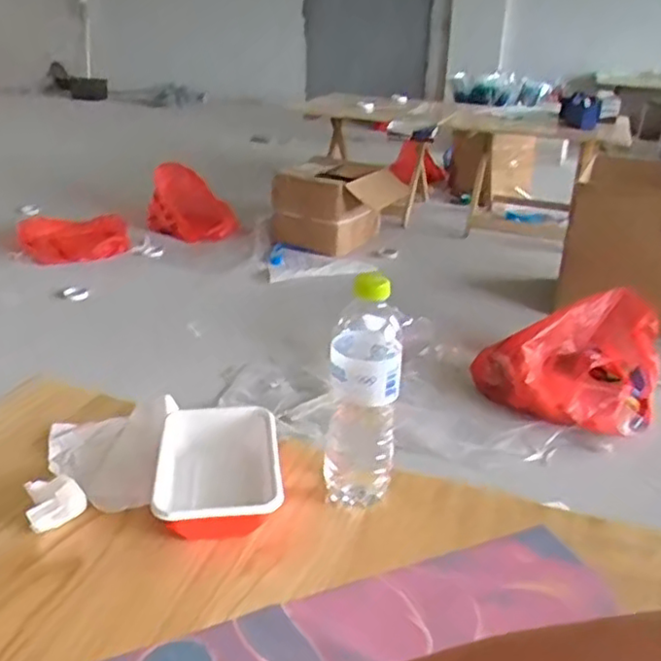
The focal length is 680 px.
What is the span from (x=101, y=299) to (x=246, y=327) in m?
0.776

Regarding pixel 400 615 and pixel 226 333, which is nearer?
pixel 400 615

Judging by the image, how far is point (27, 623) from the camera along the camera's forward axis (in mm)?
552

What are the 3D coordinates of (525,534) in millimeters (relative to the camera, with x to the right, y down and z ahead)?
(196, 205, 687)

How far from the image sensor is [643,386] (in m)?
1.826

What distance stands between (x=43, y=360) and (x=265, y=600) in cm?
229.7

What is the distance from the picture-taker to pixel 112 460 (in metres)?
0.743

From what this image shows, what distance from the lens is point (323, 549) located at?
0.661m

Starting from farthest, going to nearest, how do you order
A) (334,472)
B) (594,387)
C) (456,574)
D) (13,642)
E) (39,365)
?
(39,365) → (594,387) → (334,472) → (456,574) → (13,642)

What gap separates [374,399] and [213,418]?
8.74 inches

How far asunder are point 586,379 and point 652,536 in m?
1.162

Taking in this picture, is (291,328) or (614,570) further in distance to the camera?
(291,328)

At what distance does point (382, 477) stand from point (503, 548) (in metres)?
0.137

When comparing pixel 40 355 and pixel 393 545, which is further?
pixel 40 355

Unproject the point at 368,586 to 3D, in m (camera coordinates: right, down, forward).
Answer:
(0.034, 0.225, 0.600)

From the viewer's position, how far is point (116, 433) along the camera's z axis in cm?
78.8

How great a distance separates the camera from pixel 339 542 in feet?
2.207

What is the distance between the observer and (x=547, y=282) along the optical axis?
2.501 metres

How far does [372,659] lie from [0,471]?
1.402ft

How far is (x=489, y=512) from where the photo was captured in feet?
2.420

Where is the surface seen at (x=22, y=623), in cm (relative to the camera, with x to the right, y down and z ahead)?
(-24.8, 23.7, 55.2)

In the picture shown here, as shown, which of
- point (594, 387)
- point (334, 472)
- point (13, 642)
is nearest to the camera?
point (13, 642)

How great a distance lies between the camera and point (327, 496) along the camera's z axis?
726 mm
